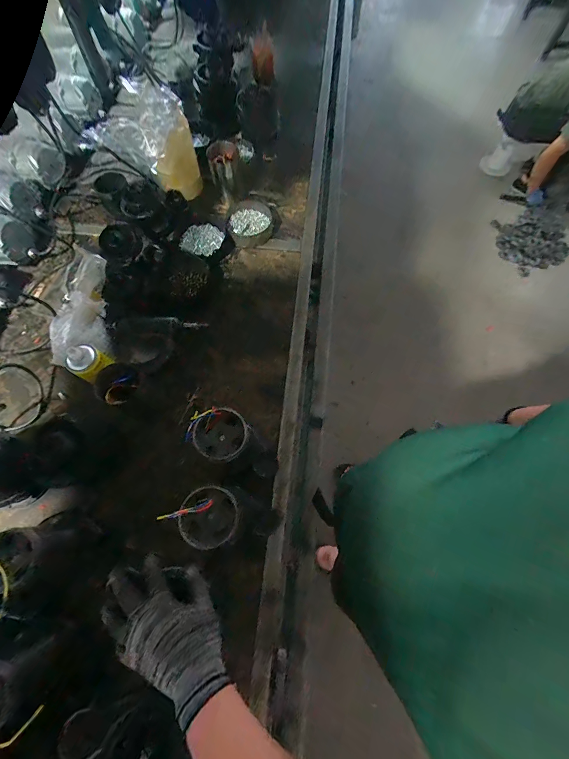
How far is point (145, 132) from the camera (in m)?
0.774
